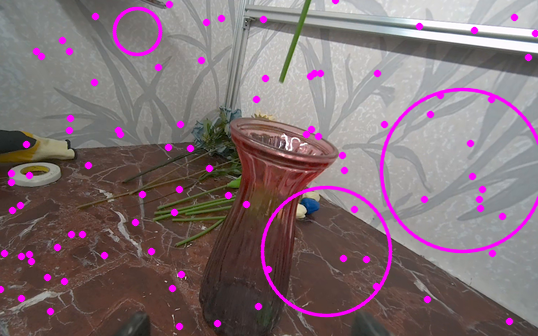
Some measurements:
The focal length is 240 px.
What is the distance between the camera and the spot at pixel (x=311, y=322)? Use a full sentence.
Measured from the camera, the spot at pixel (x=311, y=322) is 0.316 metres away.
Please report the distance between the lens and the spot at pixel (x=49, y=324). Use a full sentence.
The spot at pixel (x=49, y=324) appears at a camera distance of 0.222 metres.
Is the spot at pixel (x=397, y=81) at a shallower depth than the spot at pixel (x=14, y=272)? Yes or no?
No.
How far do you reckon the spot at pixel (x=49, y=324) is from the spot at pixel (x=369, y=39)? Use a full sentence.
The 3D distance between the spot at pixel (x=49, y=324) and the spot at pixel (x=369, y=39) comes to 0.734 metres.
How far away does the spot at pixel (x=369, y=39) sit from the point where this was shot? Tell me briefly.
The spot at pixel (x=369, y=39) sits 0.608 metres from the camera.
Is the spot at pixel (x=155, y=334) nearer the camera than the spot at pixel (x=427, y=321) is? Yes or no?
Yes.
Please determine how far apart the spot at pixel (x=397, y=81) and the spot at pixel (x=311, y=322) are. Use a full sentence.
Between the spot at pixel (x=397, y=81) and the spot at pixel (x=311, y=322), the distance is 0.508 metres.
